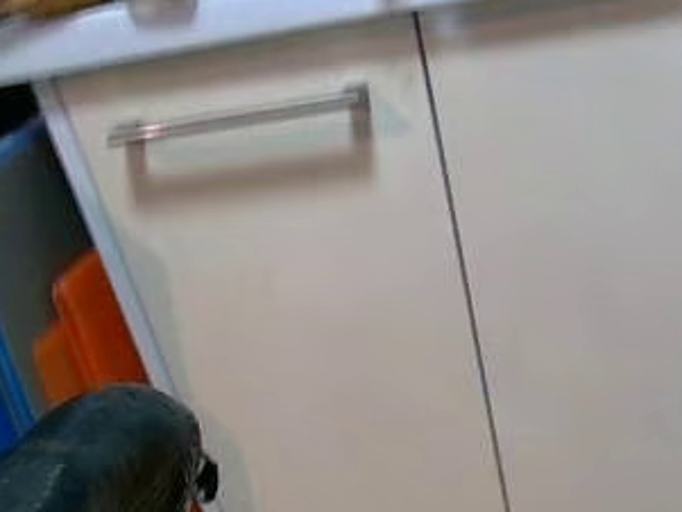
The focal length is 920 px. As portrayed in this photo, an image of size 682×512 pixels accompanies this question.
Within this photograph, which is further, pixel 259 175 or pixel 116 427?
pixel 259 175

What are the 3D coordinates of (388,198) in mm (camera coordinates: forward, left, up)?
(689, -36, 42)

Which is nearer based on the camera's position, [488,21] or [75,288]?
[488,21]

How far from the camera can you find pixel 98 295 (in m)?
0.797

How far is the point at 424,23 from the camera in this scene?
622 millimetres

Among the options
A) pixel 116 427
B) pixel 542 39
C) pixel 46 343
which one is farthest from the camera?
pixel 46 343

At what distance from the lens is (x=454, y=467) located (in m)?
0.787

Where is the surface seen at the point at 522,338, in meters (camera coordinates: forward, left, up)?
(0.714, -0.143, -0.065)

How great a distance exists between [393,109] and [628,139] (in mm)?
164

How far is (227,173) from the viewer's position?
709 millimetres

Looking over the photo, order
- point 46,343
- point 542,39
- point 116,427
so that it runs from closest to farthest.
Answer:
point 116,427 < point 542,39 < point 46,343

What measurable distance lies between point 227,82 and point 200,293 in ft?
0.588

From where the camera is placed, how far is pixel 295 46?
65.2 centimetres

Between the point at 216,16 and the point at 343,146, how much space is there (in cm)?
12.1

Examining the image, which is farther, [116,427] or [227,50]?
[227,50]

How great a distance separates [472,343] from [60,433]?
2.165ft

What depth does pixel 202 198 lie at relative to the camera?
72.4 centimetres

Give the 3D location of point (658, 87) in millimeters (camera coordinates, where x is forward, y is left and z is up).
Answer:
(604, -210, 111)

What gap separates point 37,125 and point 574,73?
43.1 centimetres

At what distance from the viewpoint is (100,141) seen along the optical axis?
2.378ft

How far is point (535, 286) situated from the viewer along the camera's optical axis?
2.266 ft

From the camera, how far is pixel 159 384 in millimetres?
815

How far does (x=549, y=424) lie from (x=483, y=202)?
203 millimetres
